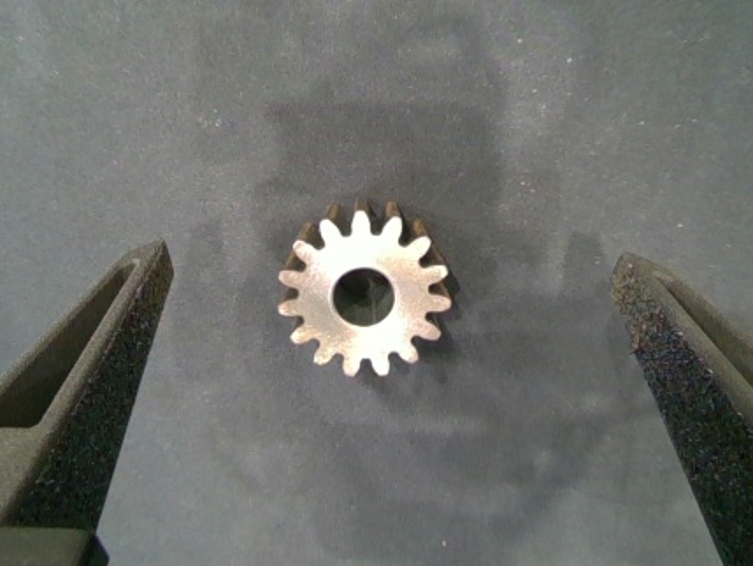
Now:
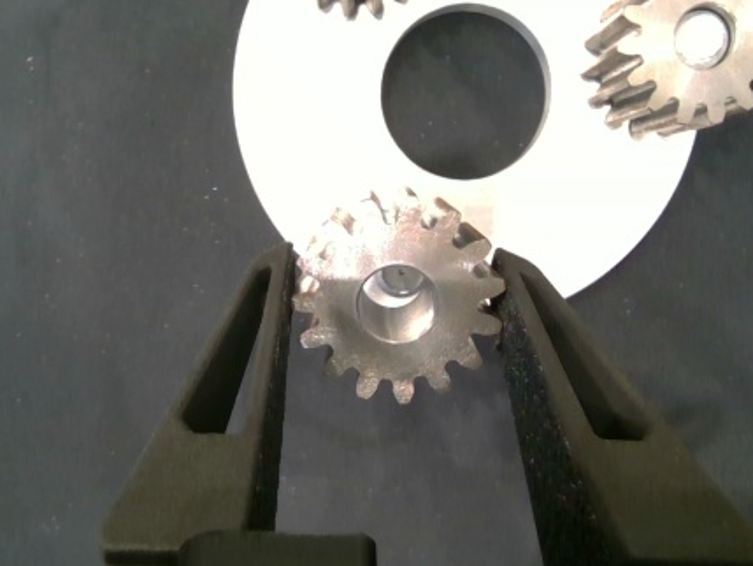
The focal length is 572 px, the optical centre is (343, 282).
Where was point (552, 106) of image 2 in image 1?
out of view
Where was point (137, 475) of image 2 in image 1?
on the gripper
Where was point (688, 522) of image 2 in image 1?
on the gripper
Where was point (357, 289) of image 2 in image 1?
moved
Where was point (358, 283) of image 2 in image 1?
moved
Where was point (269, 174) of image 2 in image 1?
out of view
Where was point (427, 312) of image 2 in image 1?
moved
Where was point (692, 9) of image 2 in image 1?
out of view
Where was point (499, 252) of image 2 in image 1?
moved
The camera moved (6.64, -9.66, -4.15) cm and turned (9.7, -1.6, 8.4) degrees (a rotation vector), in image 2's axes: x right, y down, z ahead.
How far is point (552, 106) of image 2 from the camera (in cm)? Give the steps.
Match in image 1: out of view, so can't triangulate
Depth ≈ 16.5 cm
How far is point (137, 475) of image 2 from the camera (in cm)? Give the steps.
Match in image 1: it moves with the camera, so can't triangulate
Depth ≈ 7.1 cm
